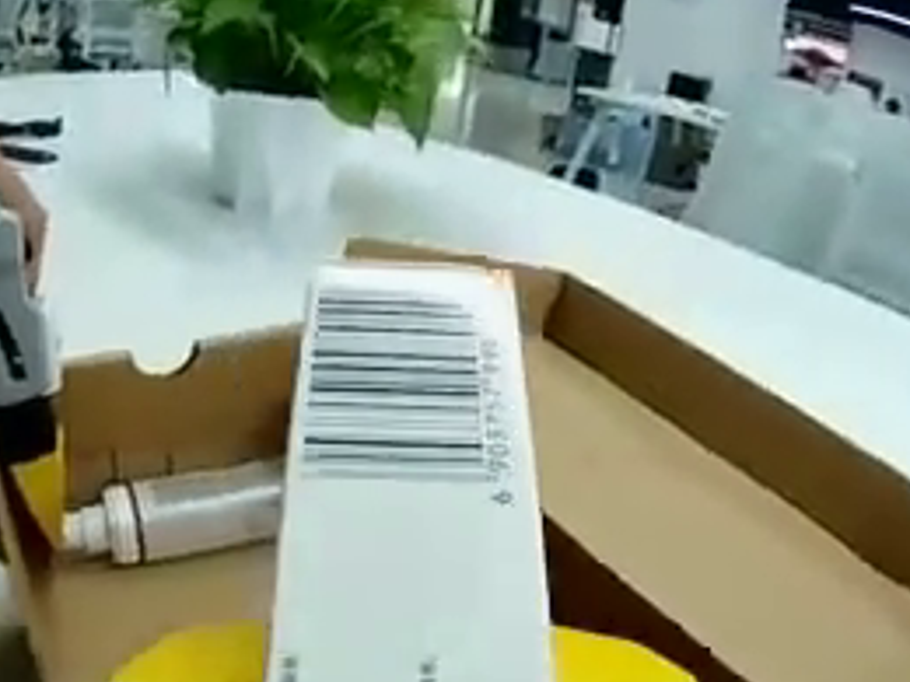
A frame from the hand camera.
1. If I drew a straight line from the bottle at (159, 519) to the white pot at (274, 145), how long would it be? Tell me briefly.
Approximately 512 mm.
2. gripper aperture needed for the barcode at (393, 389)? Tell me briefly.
I'd put it at 21 mm.
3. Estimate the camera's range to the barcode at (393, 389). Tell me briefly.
Approximately 88 mm.
